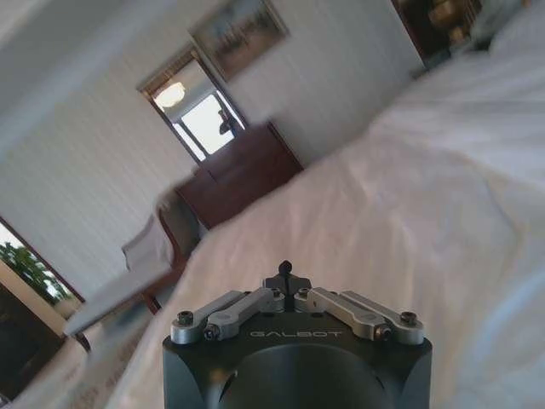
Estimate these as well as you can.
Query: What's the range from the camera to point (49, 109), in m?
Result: Close to 3.501m.
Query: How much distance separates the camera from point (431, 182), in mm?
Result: Somewhere near 829mm.
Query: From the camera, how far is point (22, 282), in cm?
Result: Around 458.1cm.
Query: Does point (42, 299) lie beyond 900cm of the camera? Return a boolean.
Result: False
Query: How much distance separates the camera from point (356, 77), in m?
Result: Point (356, 77) sits about 3.366m away.
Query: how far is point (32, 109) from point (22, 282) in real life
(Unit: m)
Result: Around 2.513m, point to point.
